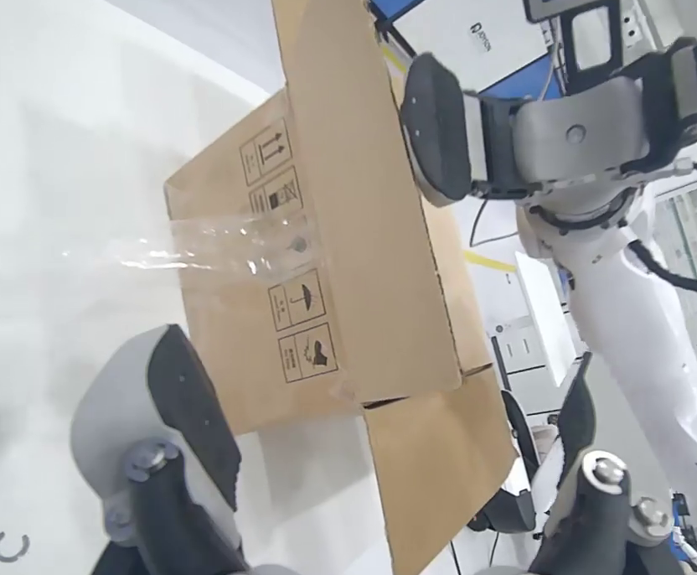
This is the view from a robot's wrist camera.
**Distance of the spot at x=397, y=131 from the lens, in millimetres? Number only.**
167

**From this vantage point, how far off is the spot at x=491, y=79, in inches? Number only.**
149.9

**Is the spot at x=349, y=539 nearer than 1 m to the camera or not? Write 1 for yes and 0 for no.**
1

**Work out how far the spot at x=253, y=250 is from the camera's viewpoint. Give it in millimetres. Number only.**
300

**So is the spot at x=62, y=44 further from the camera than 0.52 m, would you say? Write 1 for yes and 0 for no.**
0

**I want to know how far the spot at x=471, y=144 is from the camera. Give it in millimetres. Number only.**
182

